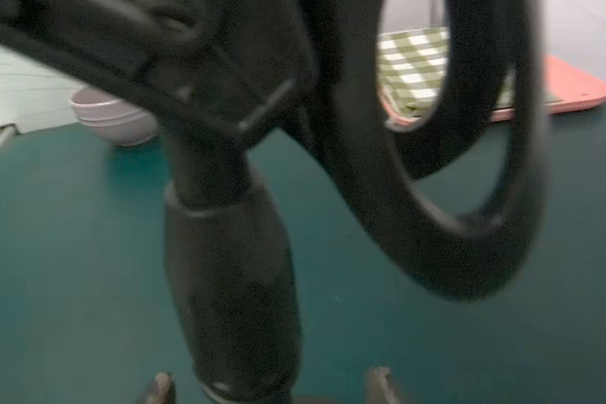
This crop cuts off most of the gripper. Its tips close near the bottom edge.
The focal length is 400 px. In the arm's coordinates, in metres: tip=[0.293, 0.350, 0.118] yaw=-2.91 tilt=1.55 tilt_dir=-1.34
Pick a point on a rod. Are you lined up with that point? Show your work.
Rod: pixel (231, 277)
Going straight down, the gripper lands at: (263, 396)
Error right in the picture ≈ -0.002 m
Error up in the picture ≈ -0.008 m (measured in the arm's xy plane; from this camera angle, the point appears above the landing spot)
Picture right, in the arm's axes = (cos(yaw), sin(yaw)) = (cos(-2.91), sin(-2.91)) = (-0.973, -0.230)
Picture up, in the arm's axes = (-sin(yaw), cos(yaw)) = (0.230, -0.973)
Move = error right * picture right + error up * picture up = -0.002 * (-0.973, -0.230) + (-0.008) * (0.230, -0.973) = (0.000, 0.008) m
Target = tip + move = (0.293, 0.350) + (0.000, 0.008) = (0.293, 0.358) m
Distance to move = sqrt(0.000^2 + 0.008^2) = 0.008 m
Lined up (within 0.02 m)? 0.008 < 0.02, so yes
